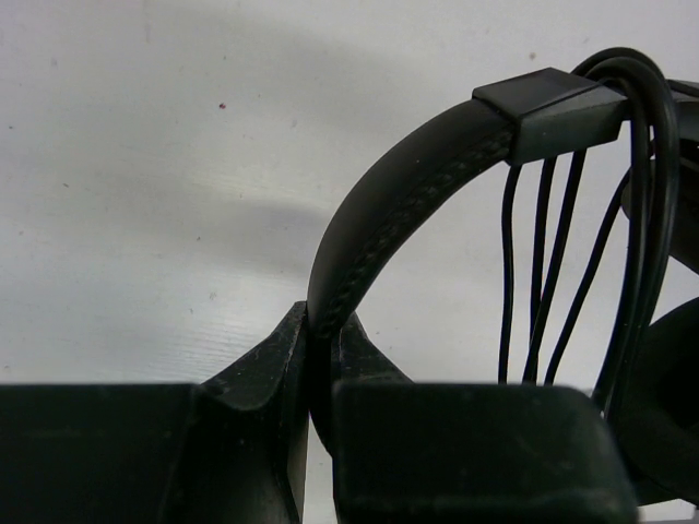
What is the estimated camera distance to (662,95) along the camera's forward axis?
3.51 inches

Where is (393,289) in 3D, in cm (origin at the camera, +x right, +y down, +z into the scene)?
(4.7, 2.1, 38.6)

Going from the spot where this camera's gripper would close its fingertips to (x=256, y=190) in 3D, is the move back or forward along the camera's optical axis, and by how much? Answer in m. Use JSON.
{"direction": "forward", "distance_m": 0.190}

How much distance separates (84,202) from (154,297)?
0.083 metres

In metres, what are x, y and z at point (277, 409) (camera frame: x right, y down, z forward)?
(-0.010, 0.022, 0.067)

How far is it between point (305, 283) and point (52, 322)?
0.185 metres

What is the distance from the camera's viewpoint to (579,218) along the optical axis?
451 millimetres

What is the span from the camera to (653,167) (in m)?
0.094

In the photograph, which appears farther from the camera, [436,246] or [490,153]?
[436,246]

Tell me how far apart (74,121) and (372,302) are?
266mm

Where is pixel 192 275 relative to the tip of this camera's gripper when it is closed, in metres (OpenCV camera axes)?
(-0.109, -0.009, 0.179)

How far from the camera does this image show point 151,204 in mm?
315

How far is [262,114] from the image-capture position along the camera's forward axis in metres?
0.337

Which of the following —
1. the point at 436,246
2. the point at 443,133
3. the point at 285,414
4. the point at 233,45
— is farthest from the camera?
the point at 436,246

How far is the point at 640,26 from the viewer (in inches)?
18.09

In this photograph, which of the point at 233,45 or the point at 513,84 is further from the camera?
the point at 233,45

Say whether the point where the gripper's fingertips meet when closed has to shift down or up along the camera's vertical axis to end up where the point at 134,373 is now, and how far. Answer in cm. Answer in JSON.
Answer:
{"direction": "down", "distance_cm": 6.4}

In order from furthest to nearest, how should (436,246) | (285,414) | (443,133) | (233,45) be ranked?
(436,246)
(233,45)
(443,133)
(285,414)

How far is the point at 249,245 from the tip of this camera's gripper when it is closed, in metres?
0.206

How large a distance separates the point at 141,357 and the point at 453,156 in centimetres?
30.2

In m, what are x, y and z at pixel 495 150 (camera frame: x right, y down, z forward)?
(0.033, -0.025, 0.092)

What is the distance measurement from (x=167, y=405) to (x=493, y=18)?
46.6 centimetres

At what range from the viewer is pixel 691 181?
11.3 centimetres

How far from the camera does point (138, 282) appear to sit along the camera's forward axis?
0.316m

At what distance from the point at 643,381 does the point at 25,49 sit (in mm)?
393

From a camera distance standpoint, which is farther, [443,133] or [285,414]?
[443,133]

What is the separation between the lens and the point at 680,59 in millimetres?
483
